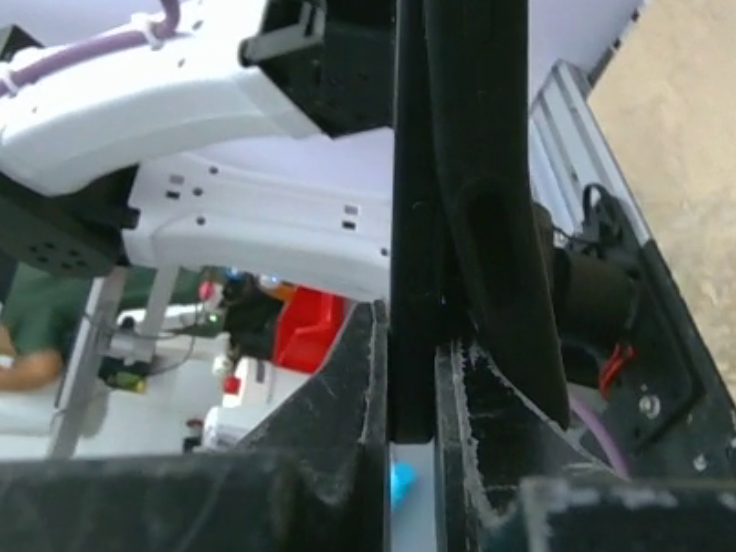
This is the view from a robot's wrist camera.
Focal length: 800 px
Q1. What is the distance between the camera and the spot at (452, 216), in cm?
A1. 10.5

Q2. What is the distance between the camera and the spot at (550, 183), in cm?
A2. 70.3

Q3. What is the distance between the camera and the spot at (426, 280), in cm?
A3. 11.3

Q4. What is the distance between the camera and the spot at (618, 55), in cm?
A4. 65.4

